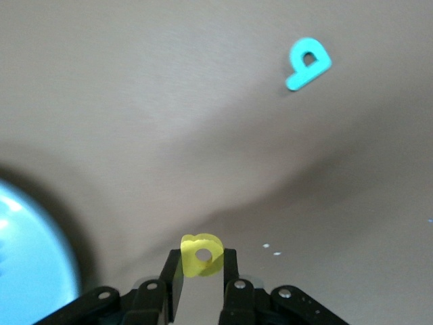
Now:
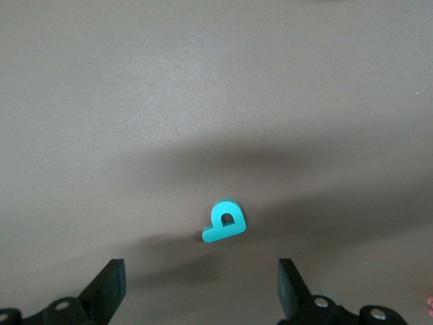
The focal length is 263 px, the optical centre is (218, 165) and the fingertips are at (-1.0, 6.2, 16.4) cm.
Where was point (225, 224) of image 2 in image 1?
[309, 66]
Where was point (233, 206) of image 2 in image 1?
[311, 42]
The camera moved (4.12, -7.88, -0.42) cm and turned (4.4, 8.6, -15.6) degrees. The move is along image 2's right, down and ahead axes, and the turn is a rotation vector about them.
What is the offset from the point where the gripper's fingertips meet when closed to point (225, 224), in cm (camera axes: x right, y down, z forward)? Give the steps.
Match in image 1: (309, 66)
Lens distortion: small
Without the rotation = (309, 66) rotated by (-4.4, -8.6, 15.6) degrees = (284, 113)
Disparity in y = 113 - 224 = -111 px
Pixels from centre = 113 - 165 = -52 px
Depth = (focal length * move down - pixels from centre * move ahead) / disparity = (263 * (-7.88) - (-52) * (-0.42)) / (-111) = (-2072.44 - 21.84) / (-111) = -2094.28 / (-111) = 18.9 cm
Right of the camera = (x - centre x) * depth / focal length = (225 - 218) * 18.9 / 263 = 0.5 cm
Down from the camera = (y - centre y) * depth / focal length = (224 - 165) * 18.9 / 263 = 4.2 cm
From the fingertips = (right, down, depth) - fingertips = (0.5, 4.2, 18.9) - (-1.0, 6.2, 16.4) = (1.5, -2.0, 2.5) cm
Between the fingers? no
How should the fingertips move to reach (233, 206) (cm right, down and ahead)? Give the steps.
Match in image 1: (311, 42)
Lens distortion: small
Without the rotation = (311, 42) rotated by (-4.4, -8.6, 15.6) degrees = (291, 93)
Disparity in y = 93 - 206 = -113 px
Pixels from centre = 93 - 165 = -72 px
Depth = (focal length * move down - pixels from centre * move ahead) / disparity = (263 * (-7.88) - (-72) * (-0.42)) / (-113) = (-2072.44 - 30.24) / (-113) = -2102.68 / (-113) = 18.6 cm
Right of the camera = (x - centre x) * depth / focal length = (233 - 218) * 18.6 / 263 = 1.1 cm
Down from the camera = (y - centre y) * depth / focal length = (206 - 165) * 18.6 / 263 = 2.9 cm
From the fingertips = (right, down, depth) - fingertips = (1.1, 2.9, 18.6) - (-1.0, 6.2, 16.4) = (2.1, -3.3, 2.2) cm
Between the fingers? no
